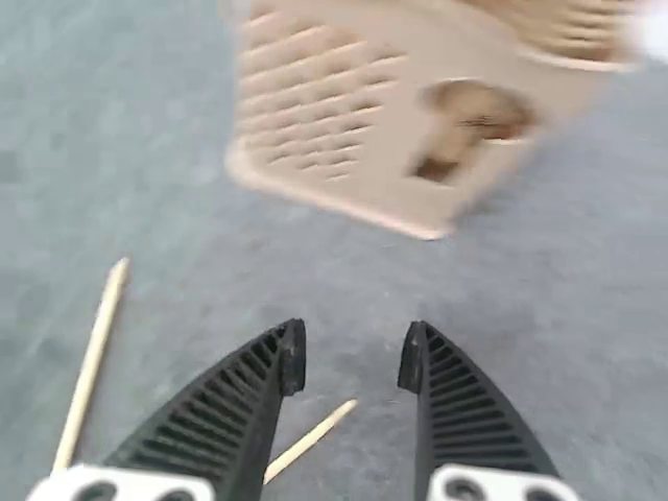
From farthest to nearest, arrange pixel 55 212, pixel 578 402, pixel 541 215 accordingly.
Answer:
1. pixel 541 215
2. pixel 578 402
3. pixel 55 212

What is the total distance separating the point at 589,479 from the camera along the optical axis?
0.894 ft

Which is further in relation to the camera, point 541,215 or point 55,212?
point 541,215

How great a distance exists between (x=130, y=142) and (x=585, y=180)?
0.320m

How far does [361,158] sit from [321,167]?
26 millimetres

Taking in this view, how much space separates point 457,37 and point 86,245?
0.210m

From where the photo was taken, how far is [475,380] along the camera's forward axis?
10.5cm

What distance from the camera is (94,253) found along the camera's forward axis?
251 mm

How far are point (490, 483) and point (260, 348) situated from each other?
0.062 meters

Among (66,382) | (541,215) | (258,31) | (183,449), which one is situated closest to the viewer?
(183,449)

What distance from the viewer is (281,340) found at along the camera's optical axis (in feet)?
0.393

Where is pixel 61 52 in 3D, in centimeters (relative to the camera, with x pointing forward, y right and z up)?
(29.4, -17.7, 12.4)

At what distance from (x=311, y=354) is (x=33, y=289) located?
145 mm

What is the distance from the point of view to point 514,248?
1.045ft

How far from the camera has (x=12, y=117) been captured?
0.269m

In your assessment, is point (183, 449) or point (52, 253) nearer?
point (183, 449)

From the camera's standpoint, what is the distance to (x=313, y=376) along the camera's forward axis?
0.837ft

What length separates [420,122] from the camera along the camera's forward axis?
19.5cm

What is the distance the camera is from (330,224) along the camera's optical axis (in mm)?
292

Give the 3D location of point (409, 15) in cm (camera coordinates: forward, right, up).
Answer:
(15.6, 2.2, 7.8)

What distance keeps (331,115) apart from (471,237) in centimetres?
14.9

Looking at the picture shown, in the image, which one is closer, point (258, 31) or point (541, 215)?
point (258, 31)

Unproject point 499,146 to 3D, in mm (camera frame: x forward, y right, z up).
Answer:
(194, 64, 43)
